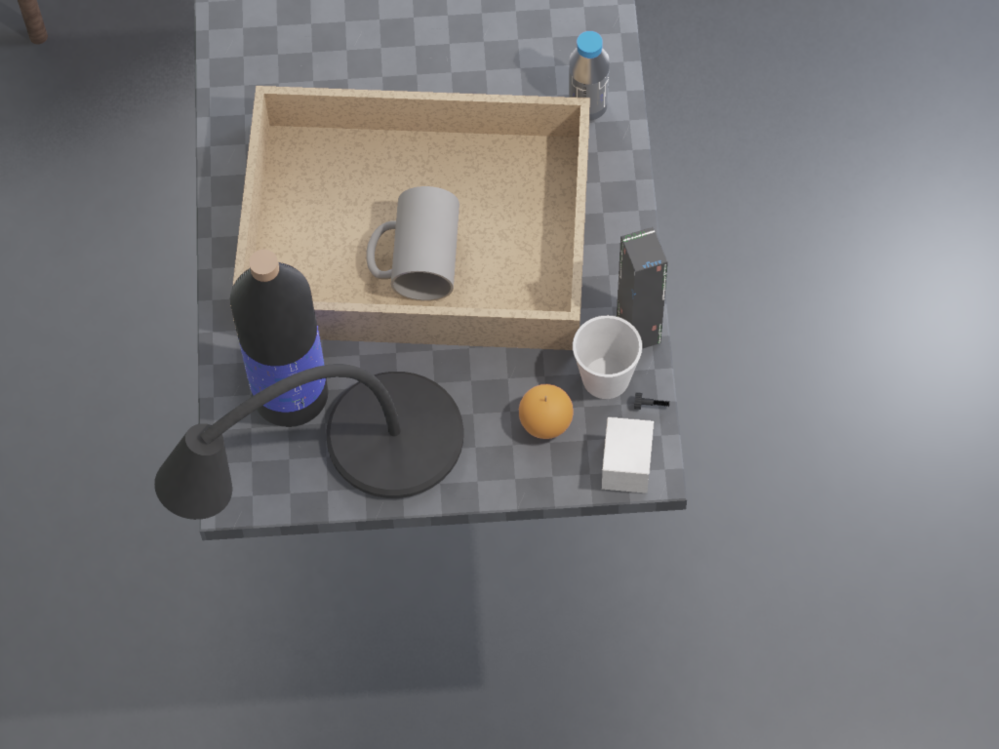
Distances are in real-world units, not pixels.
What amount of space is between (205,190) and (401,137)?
0.808 feet

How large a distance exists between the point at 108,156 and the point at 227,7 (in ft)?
2.340

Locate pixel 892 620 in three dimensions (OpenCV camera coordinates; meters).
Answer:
(0.539, 0.338, 3.473)

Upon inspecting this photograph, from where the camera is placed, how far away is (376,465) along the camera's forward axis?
2.867 meters

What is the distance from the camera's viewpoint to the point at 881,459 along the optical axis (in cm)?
358.2

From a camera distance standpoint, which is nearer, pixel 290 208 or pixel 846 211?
pixel 290 208

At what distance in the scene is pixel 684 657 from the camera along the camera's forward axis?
3.454 m

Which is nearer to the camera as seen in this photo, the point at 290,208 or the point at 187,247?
the point at 290,208

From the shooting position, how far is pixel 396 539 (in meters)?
3.539

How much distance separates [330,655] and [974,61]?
1357 millimetres

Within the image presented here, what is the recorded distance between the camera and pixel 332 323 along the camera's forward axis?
2.922m

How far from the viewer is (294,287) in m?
2.694

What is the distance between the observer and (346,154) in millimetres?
3071

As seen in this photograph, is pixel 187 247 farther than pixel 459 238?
Yes

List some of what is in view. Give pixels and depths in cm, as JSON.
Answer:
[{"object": "block", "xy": [627, 454], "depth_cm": 282.9}]

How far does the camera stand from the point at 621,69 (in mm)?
3123

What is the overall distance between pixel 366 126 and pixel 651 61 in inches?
36.14

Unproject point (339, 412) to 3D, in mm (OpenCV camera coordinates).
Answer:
(-184, 43, 2899)
